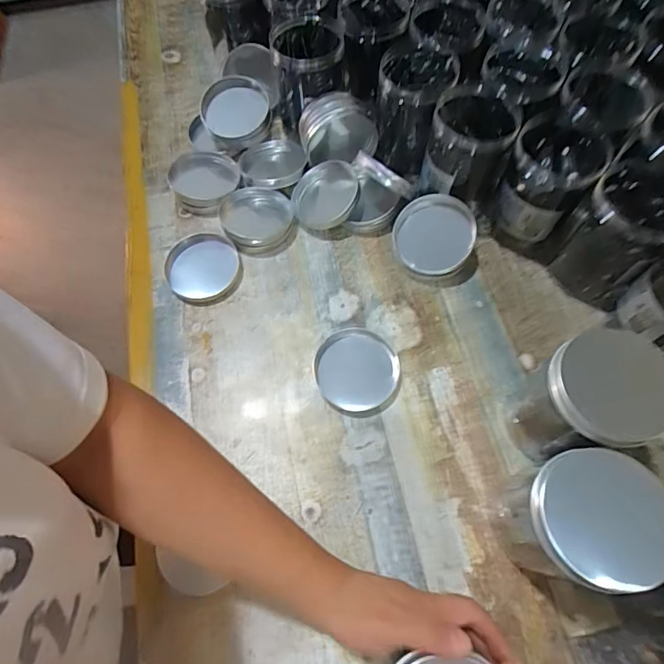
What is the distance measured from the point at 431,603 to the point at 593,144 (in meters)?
0.47

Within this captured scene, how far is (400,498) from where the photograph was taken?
49.4 centimetres

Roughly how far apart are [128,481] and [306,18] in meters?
0.62

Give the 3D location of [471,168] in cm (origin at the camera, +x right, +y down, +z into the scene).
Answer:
(16.3, -19.2, 53.8)

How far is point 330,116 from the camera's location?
1.944 feet

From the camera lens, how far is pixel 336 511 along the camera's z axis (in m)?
0.49

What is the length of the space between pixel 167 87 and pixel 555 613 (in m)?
0.85

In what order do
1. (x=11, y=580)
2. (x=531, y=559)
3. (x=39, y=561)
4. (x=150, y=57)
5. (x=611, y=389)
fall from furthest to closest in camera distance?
1. (x=150, y=57)
2. (x=531, y=559)
3. (x=611, y=389)
4. (x=39, y=561)
5. (x=11, y=580)

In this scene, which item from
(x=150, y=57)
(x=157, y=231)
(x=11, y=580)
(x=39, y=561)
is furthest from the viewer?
(x=150, y=57)

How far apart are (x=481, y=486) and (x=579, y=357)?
17.6 centimetres

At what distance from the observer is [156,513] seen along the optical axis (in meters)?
0.32

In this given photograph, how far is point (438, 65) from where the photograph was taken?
1.815 ft

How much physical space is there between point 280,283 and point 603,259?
37.4cm

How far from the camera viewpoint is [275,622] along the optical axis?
0.46 m

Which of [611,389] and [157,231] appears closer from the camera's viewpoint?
[611,389]

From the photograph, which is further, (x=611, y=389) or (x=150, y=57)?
(x=150, y=57)

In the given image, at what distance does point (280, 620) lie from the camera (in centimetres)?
46.0

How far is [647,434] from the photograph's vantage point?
0.38 meters

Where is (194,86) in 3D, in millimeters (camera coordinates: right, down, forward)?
(-216, -387, 708)

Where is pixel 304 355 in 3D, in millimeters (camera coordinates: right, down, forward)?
(-33, 27, 558)

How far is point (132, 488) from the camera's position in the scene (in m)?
0.31

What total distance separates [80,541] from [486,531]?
369 millimetres

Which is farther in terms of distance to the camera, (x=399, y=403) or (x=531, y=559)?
(x=399, y=403)
